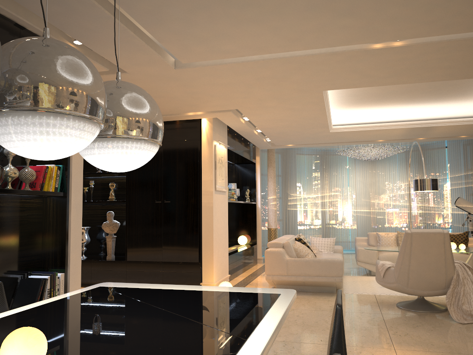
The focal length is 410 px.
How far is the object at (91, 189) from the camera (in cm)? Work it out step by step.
Opposite edges: (93, 180), (85, 201)
Actual size ≈ 38.9 cm
Size in pixels = √((93 - 85)² + (201 - 180)²) = 22 px
Distance = focal length × actual size / size in pixels = 410 × 38.9 / 22 = 725.0 cm
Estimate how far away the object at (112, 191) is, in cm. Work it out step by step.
Opposite edges: (112, 182), (112, 201)
Actual size ≈ 32.0 cm
Size in pixels = 201 - 182 = 19 px
Distance = focal length × actual size / size in pixels = 410 × 32.0 / 19 = 690.5 cm
